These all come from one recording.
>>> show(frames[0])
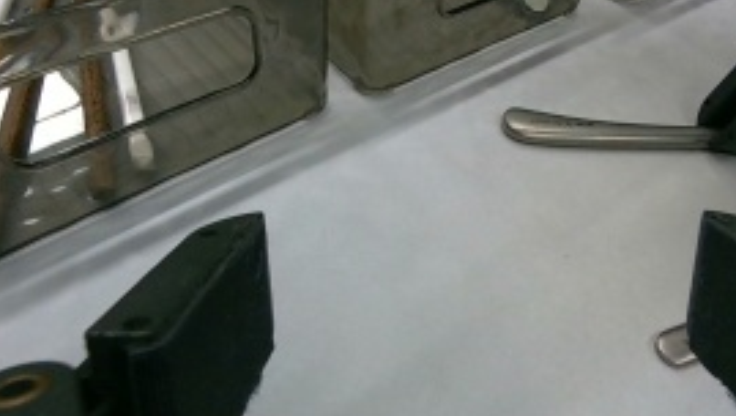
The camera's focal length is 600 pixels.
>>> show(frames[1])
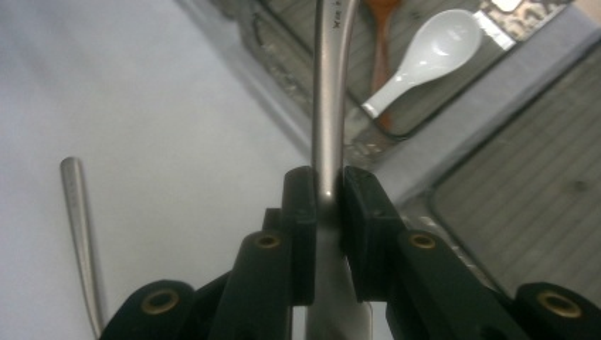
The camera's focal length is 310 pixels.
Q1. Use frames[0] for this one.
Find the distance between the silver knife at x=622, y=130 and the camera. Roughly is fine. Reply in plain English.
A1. The camera is separated from the silver knife at x=622, y=130 by 256 mm.

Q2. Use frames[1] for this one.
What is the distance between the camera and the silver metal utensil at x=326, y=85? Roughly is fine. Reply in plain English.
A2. The silver metal utensil at x=326, y=85 is at a depth of 88 mm.

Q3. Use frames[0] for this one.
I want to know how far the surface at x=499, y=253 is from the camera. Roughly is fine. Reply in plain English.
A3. The camera is separated from the surface at x=499, y=253 by 215 mm.

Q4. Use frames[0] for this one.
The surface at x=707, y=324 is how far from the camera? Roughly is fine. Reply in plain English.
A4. Looking through the camera, the surface at x=707, y=324 is about 87 mm away.

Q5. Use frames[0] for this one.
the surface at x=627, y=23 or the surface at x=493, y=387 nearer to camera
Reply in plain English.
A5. Looking at the surface at x=627, y=23 and the surface at x=493, y=387, what sits nearer the lens is the surface at x=493, y=387.

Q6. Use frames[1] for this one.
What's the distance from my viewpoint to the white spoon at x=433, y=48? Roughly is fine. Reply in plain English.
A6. From where the picture was taken, the white spoon at x=433, y=48 is about 230 mm away.

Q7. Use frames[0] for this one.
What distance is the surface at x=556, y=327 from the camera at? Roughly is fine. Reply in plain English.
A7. Looking through the camera, the surface at x=556, y=327 is about 196 mm away.

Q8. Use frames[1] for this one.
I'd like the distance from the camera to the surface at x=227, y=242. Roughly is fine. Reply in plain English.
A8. The range from the camera to the surface at x=227, y=242 is 210 mm.

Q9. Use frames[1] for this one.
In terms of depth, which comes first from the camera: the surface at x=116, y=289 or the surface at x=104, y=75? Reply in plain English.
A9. Between the surface at x=116, y=289 and the surface at x=104, y=75, the lens is nearest to the surface at x=116, y=289.

